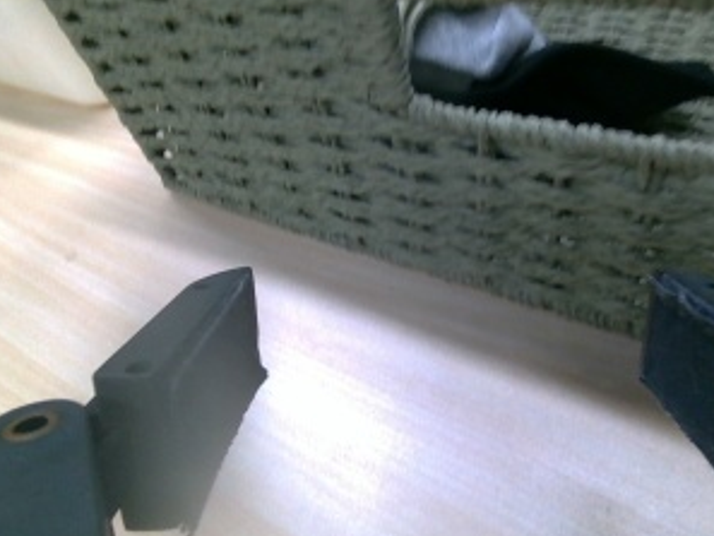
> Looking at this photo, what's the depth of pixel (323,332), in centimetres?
18.7 cm.
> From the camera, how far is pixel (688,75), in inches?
6.5 in.
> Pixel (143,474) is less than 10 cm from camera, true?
Yes.
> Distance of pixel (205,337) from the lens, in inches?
3.2 in.
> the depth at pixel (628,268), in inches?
5.3 in.
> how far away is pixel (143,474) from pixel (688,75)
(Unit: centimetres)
19.3 cm.
